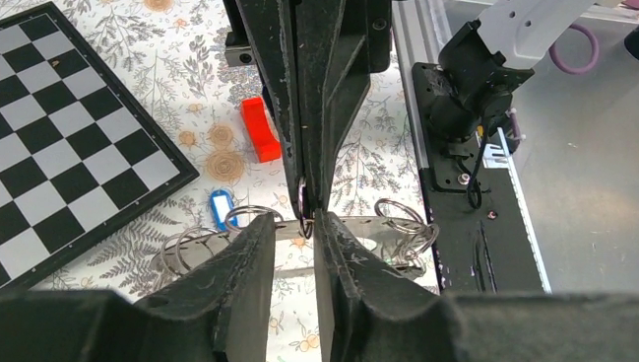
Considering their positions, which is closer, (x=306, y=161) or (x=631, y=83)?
(x=306, y=161)

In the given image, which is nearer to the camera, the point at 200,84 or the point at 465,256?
the point at 465,256

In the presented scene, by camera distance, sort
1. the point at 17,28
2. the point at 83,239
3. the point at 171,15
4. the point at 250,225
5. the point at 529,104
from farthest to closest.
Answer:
the point at 529,104, the point at 171,15, the point at 17,28, the point at 83,239, the point at 250,225

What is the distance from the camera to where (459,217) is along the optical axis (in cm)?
50.8

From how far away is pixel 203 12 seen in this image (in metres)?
0.58

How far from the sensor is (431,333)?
0.03m

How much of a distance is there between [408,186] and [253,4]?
40.3 centimetres

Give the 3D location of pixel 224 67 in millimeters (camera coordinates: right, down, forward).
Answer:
(-124, -148, 544)

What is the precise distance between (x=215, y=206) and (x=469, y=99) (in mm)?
297

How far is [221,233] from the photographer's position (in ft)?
1.36

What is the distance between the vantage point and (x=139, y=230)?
427mm

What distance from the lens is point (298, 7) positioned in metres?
0.14

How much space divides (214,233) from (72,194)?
14.7 centimetres

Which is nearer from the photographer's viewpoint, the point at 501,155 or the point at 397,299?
the point at 397,299

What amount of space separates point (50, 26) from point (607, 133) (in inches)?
30.07

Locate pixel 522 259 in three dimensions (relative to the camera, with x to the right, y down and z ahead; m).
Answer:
(0.232, 0.090, 0.498)

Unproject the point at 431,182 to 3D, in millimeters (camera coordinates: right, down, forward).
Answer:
(135, 2, 521)

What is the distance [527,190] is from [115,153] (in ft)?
1.61

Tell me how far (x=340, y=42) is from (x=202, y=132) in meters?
0.35

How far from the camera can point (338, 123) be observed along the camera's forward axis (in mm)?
176

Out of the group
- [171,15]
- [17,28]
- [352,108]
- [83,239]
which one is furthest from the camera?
[171,15]

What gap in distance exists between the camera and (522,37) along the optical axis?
15.92 inches

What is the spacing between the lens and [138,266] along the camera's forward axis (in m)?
0.41
